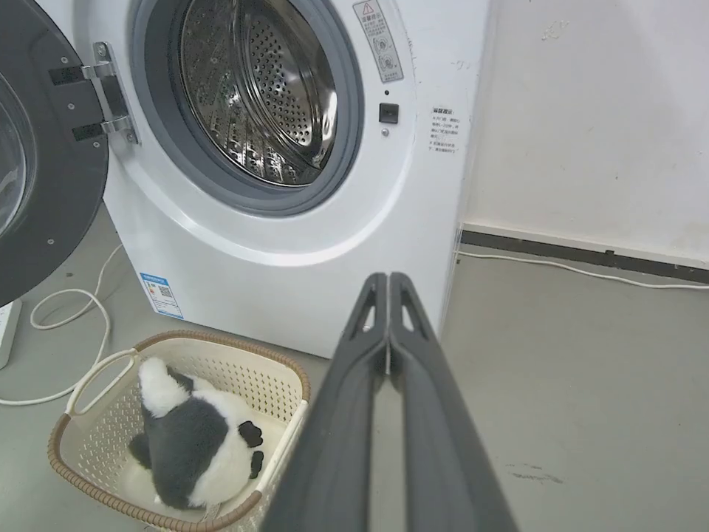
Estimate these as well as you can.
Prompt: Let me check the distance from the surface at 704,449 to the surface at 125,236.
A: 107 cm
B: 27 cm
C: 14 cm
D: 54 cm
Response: A: 107 cm

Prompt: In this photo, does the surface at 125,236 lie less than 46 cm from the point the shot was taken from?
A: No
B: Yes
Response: A: No

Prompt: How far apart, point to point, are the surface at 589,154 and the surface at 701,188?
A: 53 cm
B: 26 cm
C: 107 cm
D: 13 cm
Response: B: 26 cm

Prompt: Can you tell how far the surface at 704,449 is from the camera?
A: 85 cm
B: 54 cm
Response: B: 54 cm

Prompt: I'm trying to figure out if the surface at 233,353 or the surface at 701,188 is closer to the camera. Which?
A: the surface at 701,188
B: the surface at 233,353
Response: B: the surface at 233,353

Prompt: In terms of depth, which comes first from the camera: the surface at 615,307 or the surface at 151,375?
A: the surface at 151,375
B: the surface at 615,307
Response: A: the surface at 151,375

